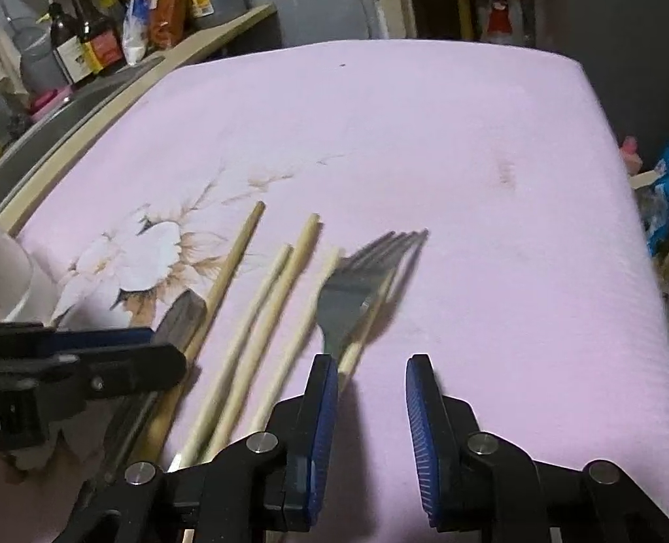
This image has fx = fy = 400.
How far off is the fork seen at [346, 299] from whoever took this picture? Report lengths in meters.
0.153 m.
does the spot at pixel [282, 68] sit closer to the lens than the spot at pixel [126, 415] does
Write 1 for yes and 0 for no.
0
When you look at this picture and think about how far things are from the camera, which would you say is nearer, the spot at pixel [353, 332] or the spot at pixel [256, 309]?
The spot at pixel [353, 332].
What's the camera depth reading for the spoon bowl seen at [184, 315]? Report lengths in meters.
0.169 m.
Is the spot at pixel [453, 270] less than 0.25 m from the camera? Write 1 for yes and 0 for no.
1
